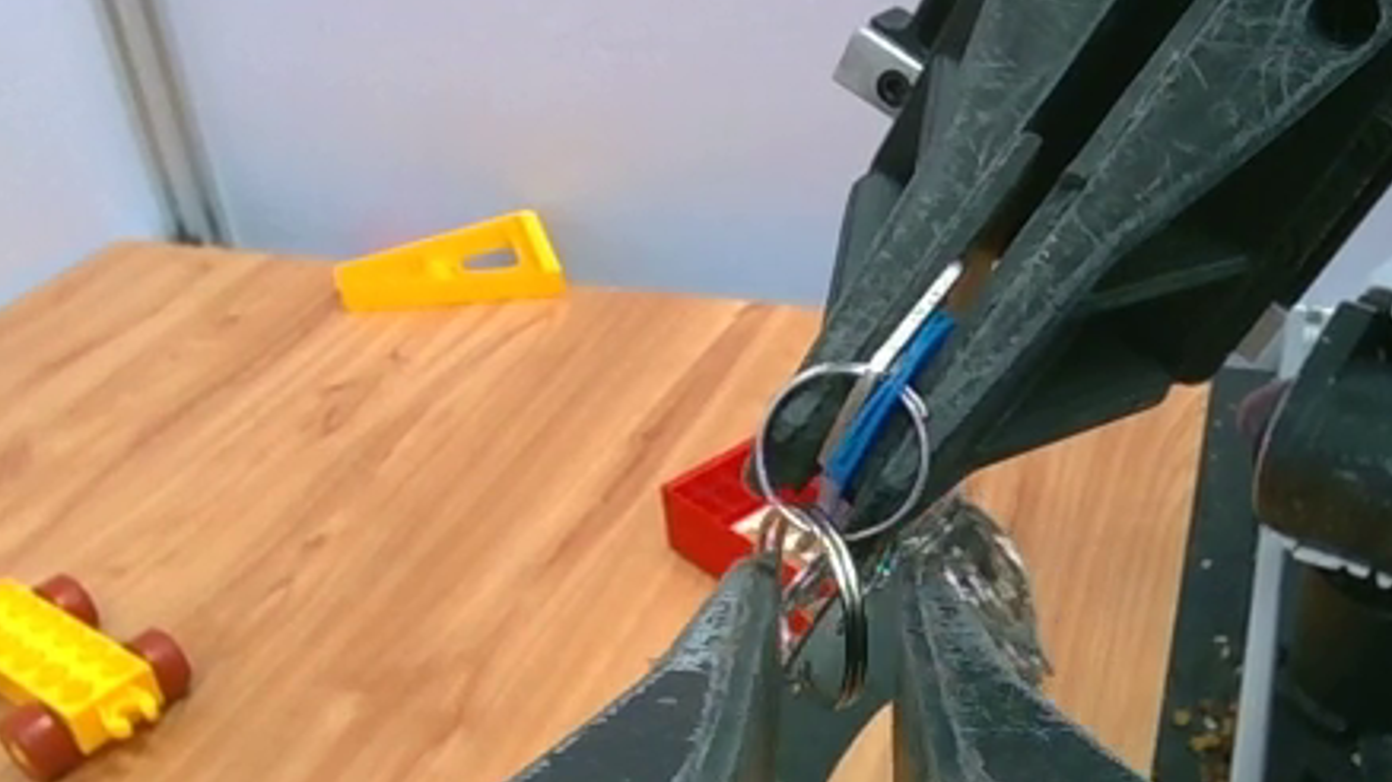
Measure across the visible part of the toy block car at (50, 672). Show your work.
Physical span: about 5.7 cm
Edge pixels: (1, 740), (95, 612)
Apparent span = sqrt((95 - 1)^2 + (740 - 612)^2) = 159 px
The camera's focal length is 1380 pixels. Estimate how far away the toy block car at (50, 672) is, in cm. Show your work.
Depth = focal length * physical span / apparent span = 1380 * 5.7 / 159 = 49.5 cm
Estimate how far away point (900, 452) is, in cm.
14.5
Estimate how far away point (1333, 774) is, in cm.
45.8
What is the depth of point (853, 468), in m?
0.14
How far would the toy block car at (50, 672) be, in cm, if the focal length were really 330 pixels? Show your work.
Depth = focal length * physical span / apparent span = 330 * 5.7 / 159 = 11.8 cm
